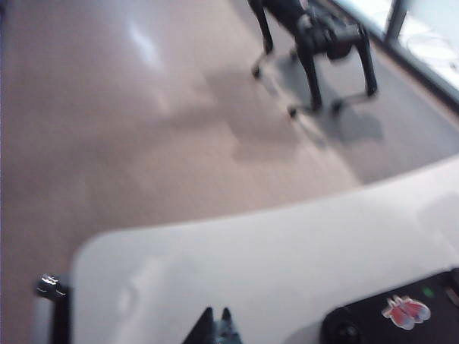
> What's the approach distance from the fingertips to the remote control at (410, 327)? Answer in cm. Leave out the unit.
18.5
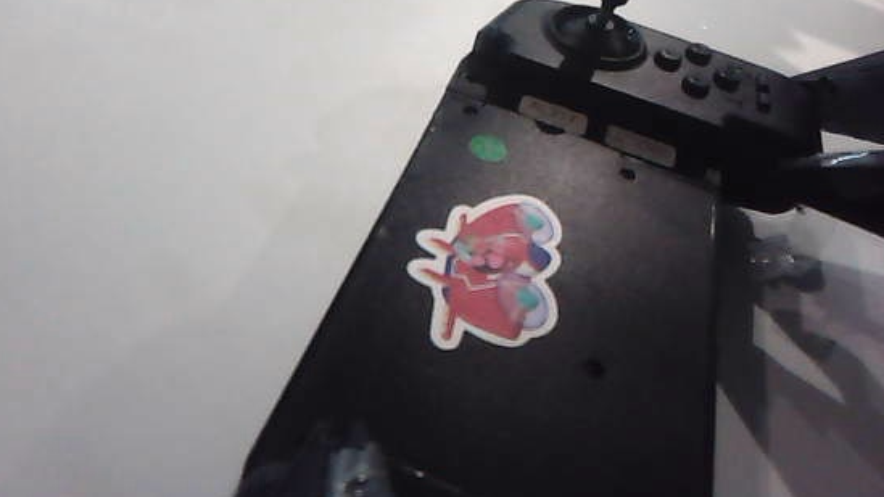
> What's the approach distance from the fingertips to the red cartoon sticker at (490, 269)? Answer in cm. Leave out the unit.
6.9
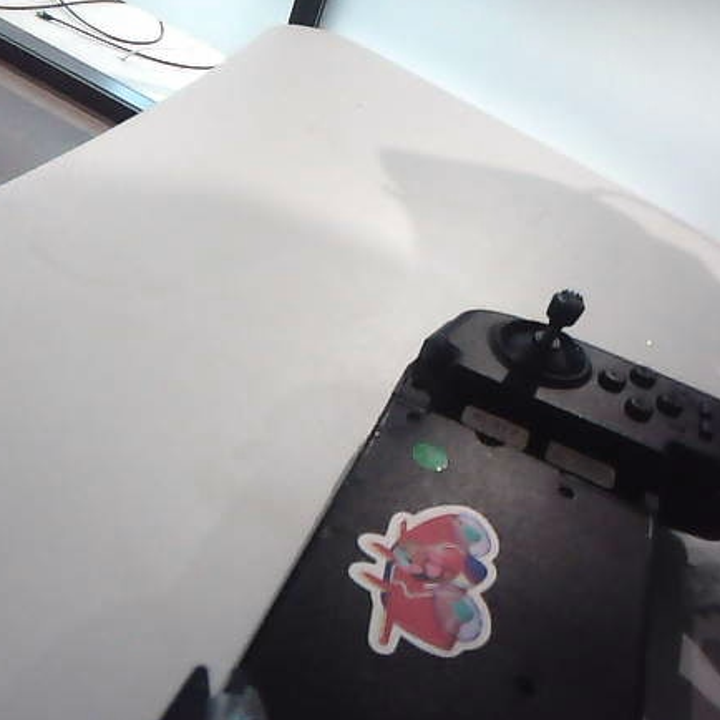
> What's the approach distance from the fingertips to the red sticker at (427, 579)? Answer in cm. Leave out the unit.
7.1
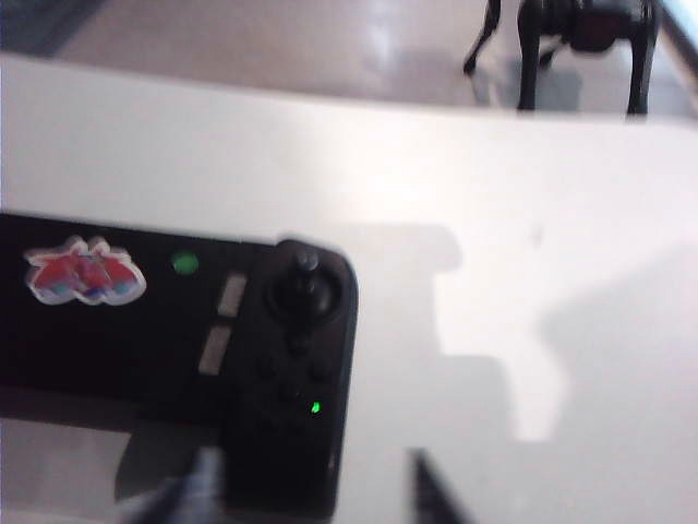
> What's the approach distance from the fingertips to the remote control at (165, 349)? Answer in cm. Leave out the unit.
7.5
